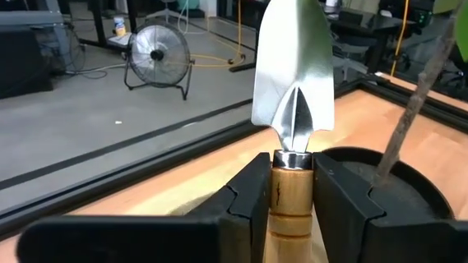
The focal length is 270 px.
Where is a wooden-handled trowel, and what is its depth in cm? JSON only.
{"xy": [294, 72], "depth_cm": 10.7}
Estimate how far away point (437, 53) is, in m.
0.166
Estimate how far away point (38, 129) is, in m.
1.774
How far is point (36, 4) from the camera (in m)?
2.248
